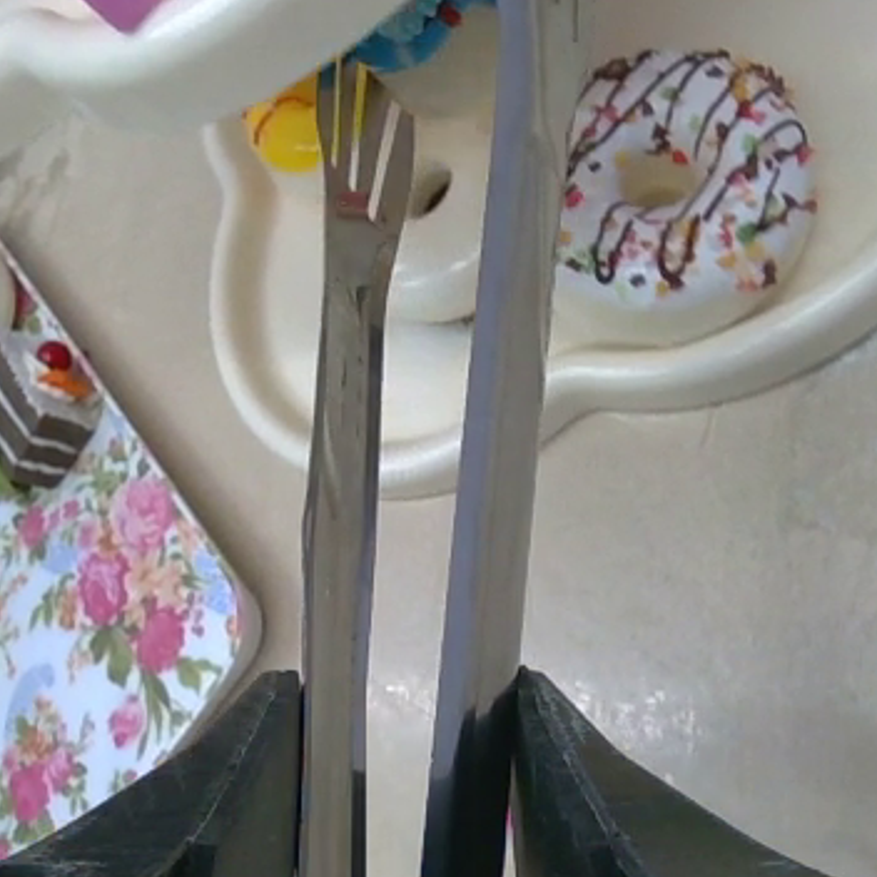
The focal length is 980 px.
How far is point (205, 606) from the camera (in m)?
0.339
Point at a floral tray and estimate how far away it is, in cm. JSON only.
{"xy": [61, 629], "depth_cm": 38.3}
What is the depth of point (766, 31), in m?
0.240
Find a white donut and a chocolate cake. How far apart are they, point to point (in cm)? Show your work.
White donut: at (676, 255), depth ≈ 21.7 cm
Chocolate cake: at (33, 404), depth ≈ 37.3 cm
Gap across the image ≈ 20.4 cm
Depth gap = 37.3 - 21.7 = 15.6 cm
Straight-line distance = √(gap across the image² + depth gap²) = √(20.4² + 15.6²) = 25.7 cm
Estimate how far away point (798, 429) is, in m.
0.234
